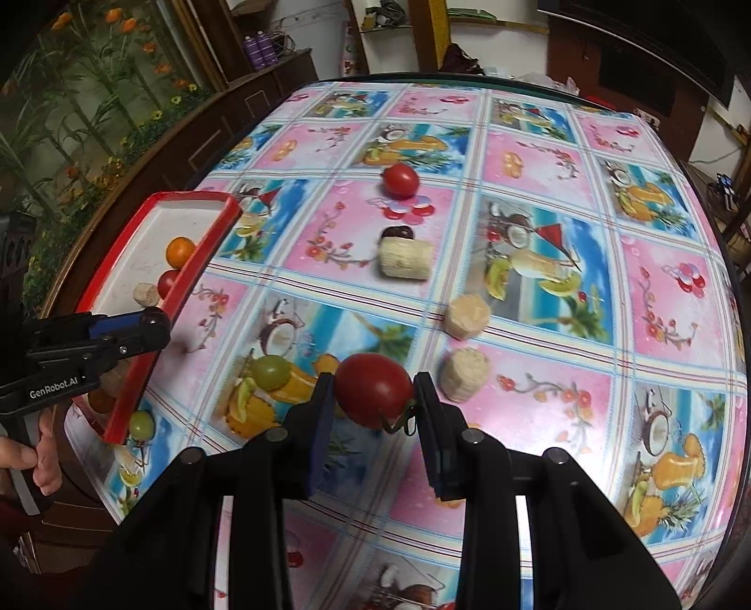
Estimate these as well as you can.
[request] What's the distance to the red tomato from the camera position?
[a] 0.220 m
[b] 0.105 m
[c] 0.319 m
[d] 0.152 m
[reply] [b]
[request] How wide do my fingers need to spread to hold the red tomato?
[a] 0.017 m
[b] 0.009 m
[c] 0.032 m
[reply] [c]
